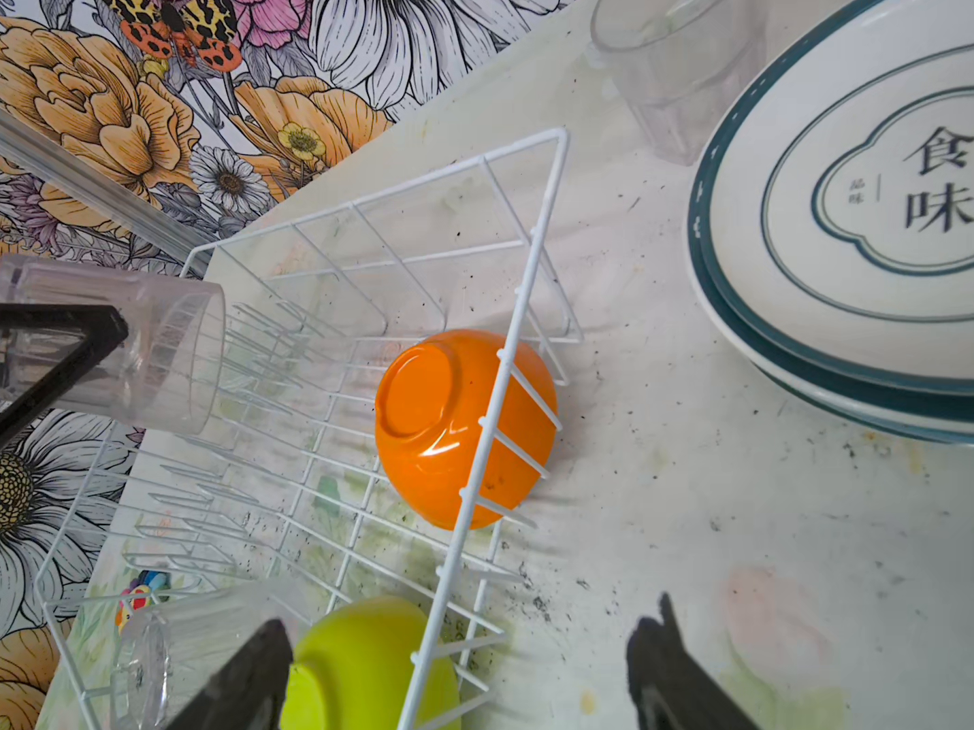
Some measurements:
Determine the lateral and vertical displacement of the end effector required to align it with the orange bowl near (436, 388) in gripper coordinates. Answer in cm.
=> Left 0.8 cm and down 2.4 cm.
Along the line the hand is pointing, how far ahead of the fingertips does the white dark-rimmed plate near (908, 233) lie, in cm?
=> 12.5 cm.
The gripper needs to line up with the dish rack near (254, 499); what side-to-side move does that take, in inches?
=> Left 7.4 in.
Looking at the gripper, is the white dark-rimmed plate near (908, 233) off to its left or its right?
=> Right.
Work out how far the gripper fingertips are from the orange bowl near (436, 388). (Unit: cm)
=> 15.5 cm.
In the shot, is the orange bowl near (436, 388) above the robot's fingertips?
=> Yes.
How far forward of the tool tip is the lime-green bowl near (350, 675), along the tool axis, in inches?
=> 2.9 in.
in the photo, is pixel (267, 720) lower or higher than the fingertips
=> Lower.
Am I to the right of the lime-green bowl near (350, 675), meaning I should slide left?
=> Yes.
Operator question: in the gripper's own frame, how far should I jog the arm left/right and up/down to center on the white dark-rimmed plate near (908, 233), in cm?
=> Right 18.3 cm and up 5.6 cm.
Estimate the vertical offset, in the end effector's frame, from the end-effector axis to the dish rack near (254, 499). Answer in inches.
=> Down 7.9 in.
